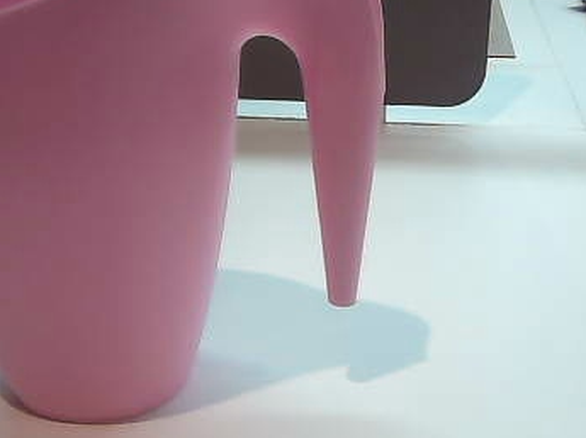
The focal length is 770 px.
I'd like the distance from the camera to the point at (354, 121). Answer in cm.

28.8 centimeters

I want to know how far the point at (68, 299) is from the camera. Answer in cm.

31.7 centimeters

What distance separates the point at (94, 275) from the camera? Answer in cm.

31.1 centimeters

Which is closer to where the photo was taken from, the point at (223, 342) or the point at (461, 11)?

the point at (223, 342)

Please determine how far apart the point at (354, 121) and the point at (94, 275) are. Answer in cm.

11.7 centimeters

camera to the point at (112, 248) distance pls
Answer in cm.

30.6 centimeters

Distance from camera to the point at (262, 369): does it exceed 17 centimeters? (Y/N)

Y

